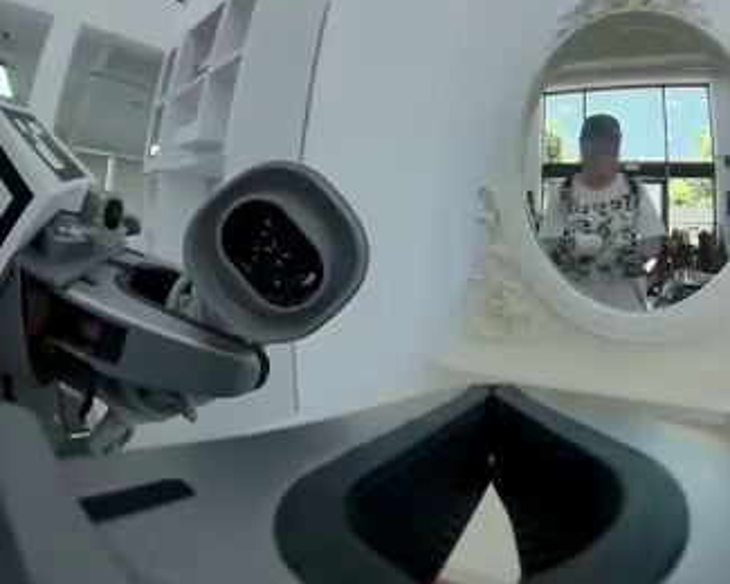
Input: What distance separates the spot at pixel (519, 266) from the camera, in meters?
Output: I'd estimate 0.590 m.
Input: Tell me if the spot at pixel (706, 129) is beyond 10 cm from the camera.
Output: yes
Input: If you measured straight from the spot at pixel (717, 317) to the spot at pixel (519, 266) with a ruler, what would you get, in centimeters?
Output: That's roughly 36.6 cm.
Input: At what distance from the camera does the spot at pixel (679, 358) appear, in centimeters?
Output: 41.5 cm from the camera.
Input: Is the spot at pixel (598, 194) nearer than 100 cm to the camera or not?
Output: yes
